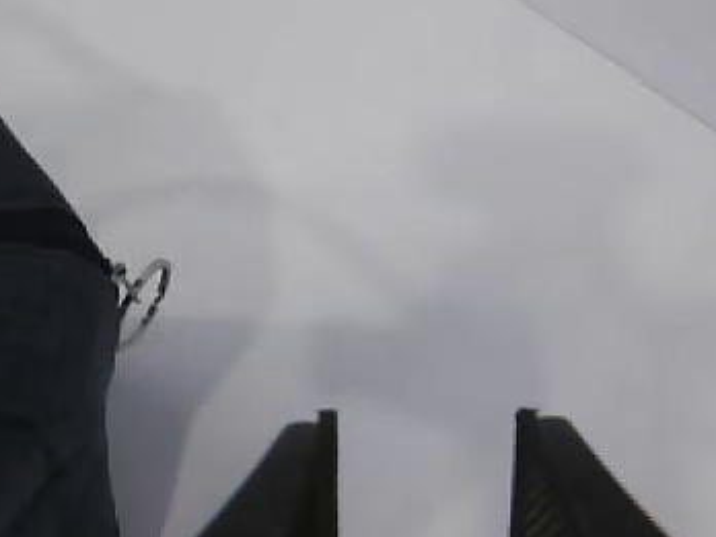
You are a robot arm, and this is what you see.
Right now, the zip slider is 30.7 centimeters from the gripper tips.
